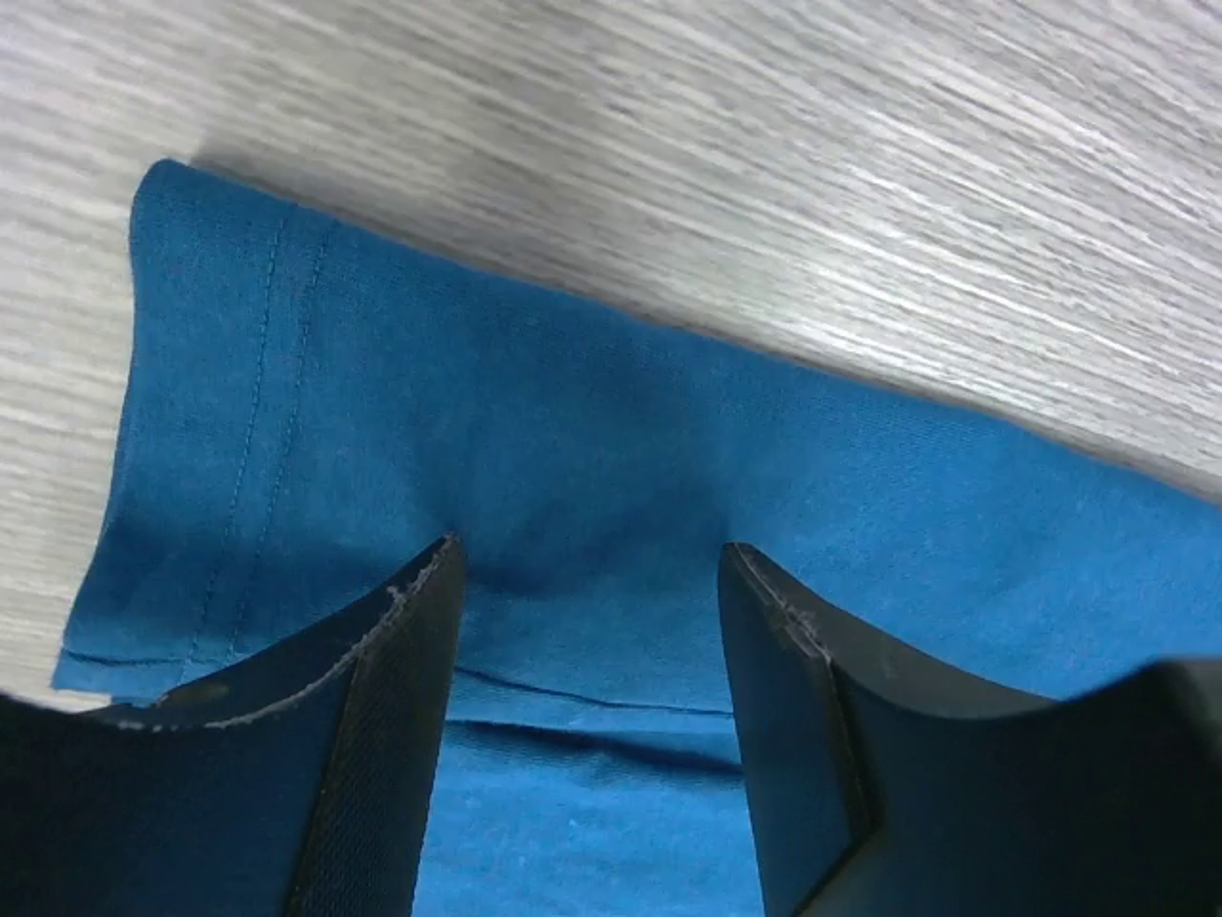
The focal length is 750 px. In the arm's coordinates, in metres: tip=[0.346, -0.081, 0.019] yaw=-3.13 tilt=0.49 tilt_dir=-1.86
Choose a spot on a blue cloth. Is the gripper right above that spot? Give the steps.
Blue cloth: at (350, 396)
Where the gripper would land: (593, 547)
Gap right in the picture: about -0.043 m
Gap up in the picture: about 0.034 m
Picture right, in the arm's axes = (cos(yaw), sin(yaw)) = (cos(-3.13), sin(-3.13)) = (-1.000, -0.012)
Picture up, in the arm's axes = (-sin(yaw), cos(yaw)) = (0.012, -1.000)
Move = gap right * picture right + gap up * picture up = -0.043 * (-1.000, -0.012) + 0.034 * (0.012, -1.000) = (0.043, -0.033) m
Target = tip + move = (0.346, -0.081) + (0.043, -0.033) = (0.389, -0.114) m
Length of the move = sqrt(0.043^2 + (-0.033)^2) = 0.054 m
Lined up (within 0.02 m)? 0.054 >= 0.02, so no
